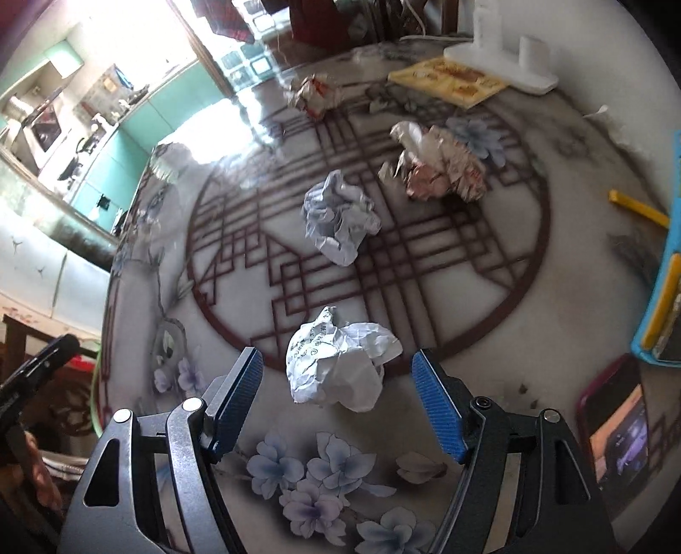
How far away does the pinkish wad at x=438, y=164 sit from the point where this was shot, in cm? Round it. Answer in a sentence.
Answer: Along the camera's viewing axis, the pinkish wad at x=438, y=164 is 18 cm out.
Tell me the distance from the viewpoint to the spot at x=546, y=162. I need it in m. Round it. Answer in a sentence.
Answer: The spot at x=546, y=162 lies at roughly 0.20 m from the camera.
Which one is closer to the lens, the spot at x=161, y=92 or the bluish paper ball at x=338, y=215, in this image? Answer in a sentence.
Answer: Of the spot at x=161, y=92 and the bluish paper ball at x=338, y=215, the one in front from the camera's view is the bluish paper ball at x=338, y=215.
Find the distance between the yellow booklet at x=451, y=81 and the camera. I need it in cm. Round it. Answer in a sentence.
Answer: The yellow booklet at x=451, y=81 lies at roughly 28 cm from the camera.
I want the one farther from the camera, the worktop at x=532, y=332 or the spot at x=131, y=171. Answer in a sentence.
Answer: Of the worktop at x=532, y=332 and the spot at x=131, y=171, the more remote from the camera is the spot at x=131, y=171.
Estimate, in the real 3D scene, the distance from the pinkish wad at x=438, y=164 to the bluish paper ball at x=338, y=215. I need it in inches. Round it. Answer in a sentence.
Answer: Measured point to point, the pinkish wad at x=438, y=164 and the bluish paper ball at x=338, y=215 are 4 in apart.
